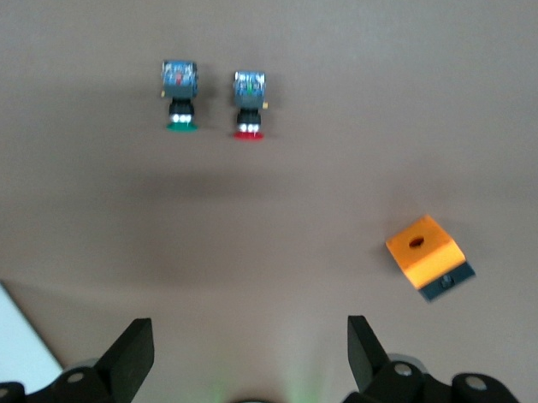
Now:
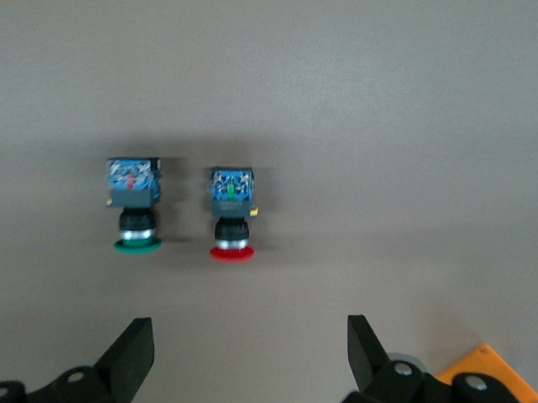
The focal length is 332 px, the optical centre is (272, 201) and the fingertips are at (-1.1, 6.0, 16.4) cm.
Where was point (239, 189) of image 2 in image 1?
[255, 88]
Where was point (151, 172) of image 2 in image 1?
[193, 72]
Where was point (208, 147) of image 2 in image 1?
[233, 56]
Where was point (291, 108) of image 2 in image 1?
[295, 28]
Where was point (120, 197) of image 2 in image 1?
[170, 90]
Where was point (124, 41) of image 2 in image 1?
out of view
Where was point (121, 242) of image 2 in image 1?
[170, 124]
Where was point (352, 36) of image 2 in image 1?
out of view
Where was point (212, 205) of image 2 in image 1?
[236, 99]
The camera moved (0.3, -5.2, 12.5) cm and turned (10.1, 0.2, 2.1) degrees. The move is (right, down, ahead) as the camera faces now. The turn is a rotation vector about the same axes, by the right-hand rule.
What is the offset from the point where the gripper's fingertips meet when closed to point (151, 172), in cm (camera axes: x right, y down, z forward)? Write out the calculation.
Same point in image 1: (193, 72)
Lens distortion: small
Without the rotation = (193, 72) rotated by (-10.1, -0.2, -2.1) degrees = (192, 138)
Disparity in x = 192 − 151 = 41 px
Pixels from centre = 192 − 272 = -80 px
Depth = (focal length × move right − pixels from centre × move ahead) ÷ disparity = (332 × 0.3 − (-80) × 12.5) ÷ 41 = (99.6 − (-1000)) ÷ 41 = 1099.6 ÷ 41 = 26.8 cm
Right of the camera = (x − centre x) × depth ÷ focal length = (151 − 272) × 26.8 ÷ 332 = -9.8 cm
Down from the camera = (y − centre y) × depth ÷ focal length = (172 − 201) × 26.8 ÷ 332 = -2.3 cm
From the fingertips = (right, down, depth) − fingertips = (-9.8, -2.3, 26.8) − (-1.1, 6.0, 16.4) = (-8.7, -8.3, 10.4) cm
Between the fingers? no
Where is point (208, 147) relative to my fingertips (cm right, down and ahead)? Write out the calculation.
Same point in image 1: (233, 56)
Lens distortion: small, but there's too little parallax to triangulate reliably
Depth ≈ 28.6 cm
Right of the camera = (x − centre x) × depth ÷ focal length = (208 − 272) × 28.6 ÷ 332 = -5.5 cm
Down from the camera = (y − centre y) × depth ÷ focal length = (147 − 201) × 28.6 ÷ 332 = -4.7 cm
From the fingertips = (right, down, depth) − fingertips = (-5.5, -4.7, 28.6) − (-1.1, 6.0, 16.4) = (-4.4, -10.7, 12.2) cm
Between the fingers? no
